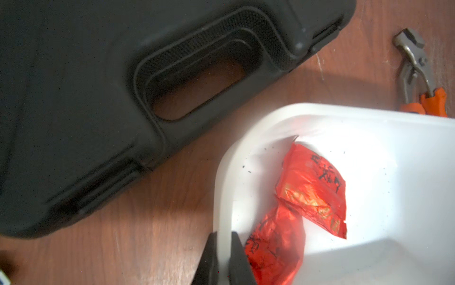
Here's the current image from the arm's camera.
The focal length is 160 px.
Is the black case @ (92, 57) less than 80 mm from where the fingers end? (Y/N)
N

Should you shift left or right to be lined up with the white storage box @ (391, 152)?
right

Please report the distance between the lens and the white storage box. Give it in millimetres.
188 mm

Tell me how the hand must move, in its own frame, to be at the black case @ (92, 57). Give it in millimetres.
left: 58 mm, up: 89 mm, forward: 17 mm

